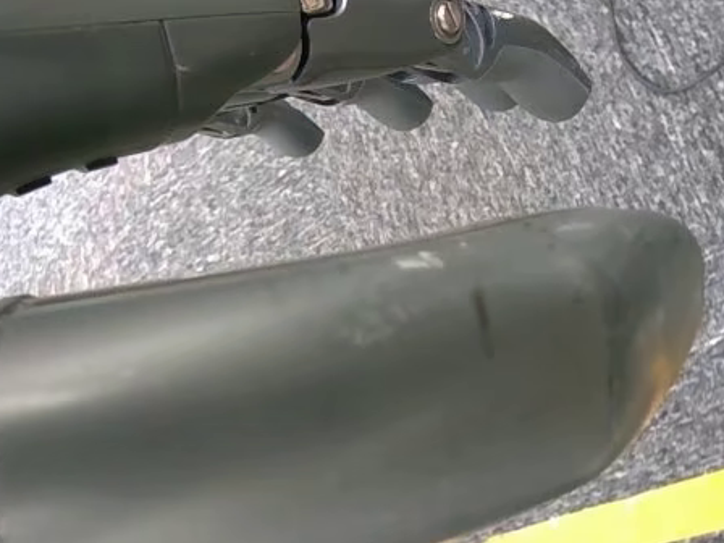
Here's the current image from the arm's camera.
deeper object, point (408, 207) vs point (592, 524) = point (408, 207)
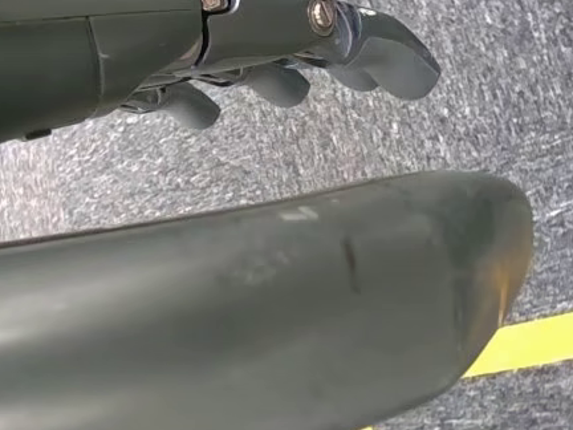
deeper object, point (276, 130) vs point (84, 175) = point (84, 175)
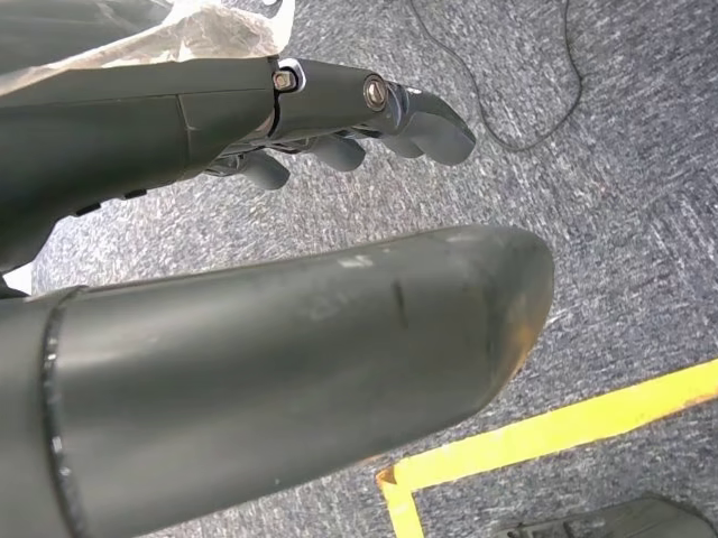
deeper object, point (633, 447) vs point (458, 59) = point (458, 59)
